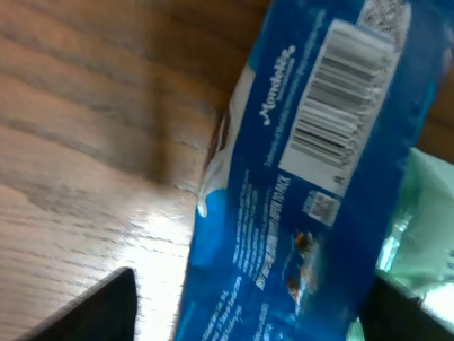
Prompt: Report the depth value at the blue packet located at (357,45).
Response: roughly 8.2 centimetres

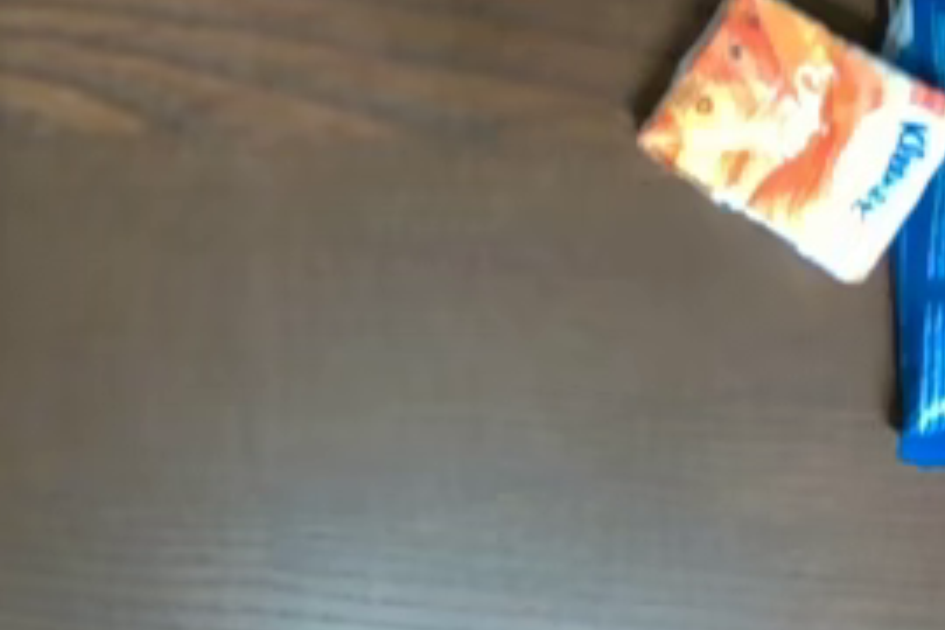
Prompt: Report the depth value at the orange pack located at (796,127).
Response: roughly 30.4 centimetres

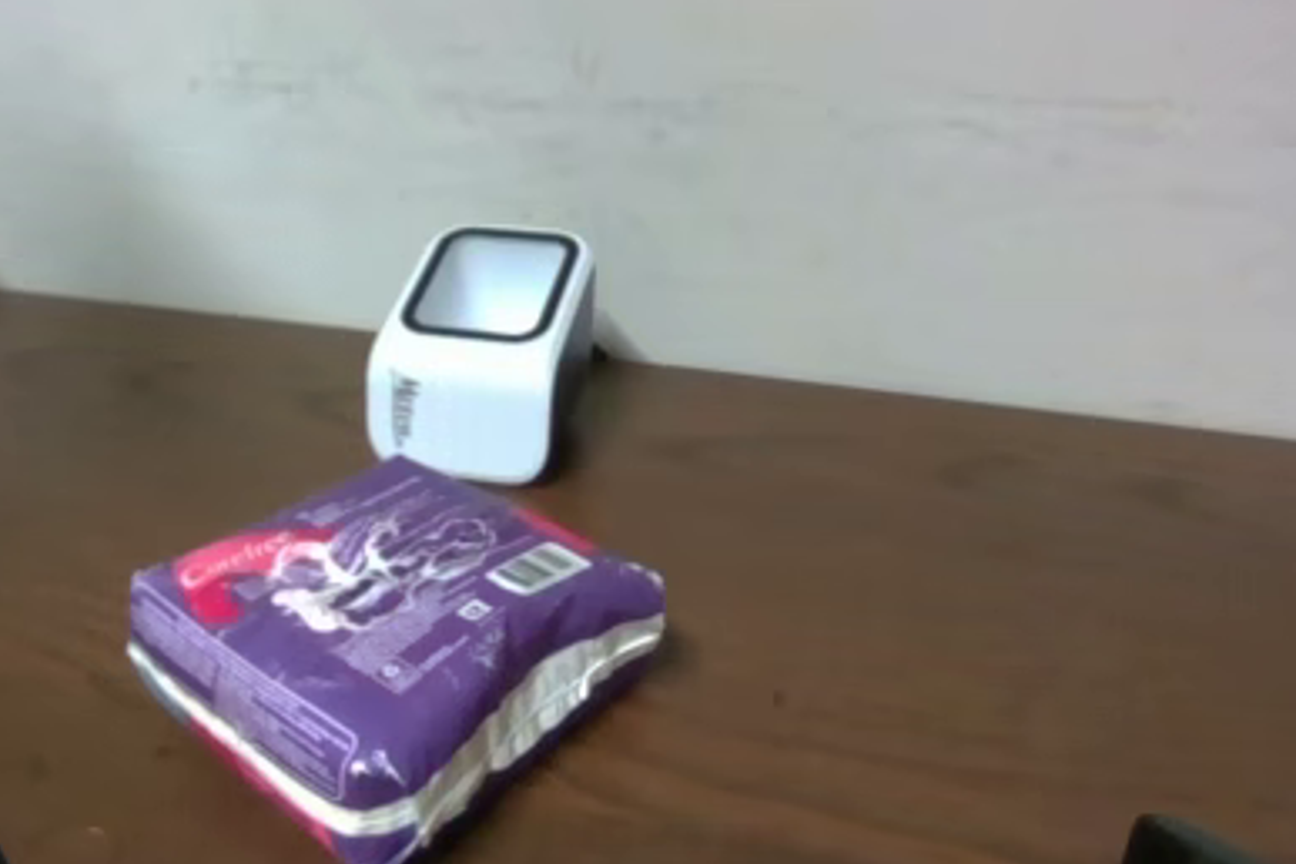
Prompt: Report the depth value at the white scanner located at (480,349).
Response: roughly 47.8 centimetres

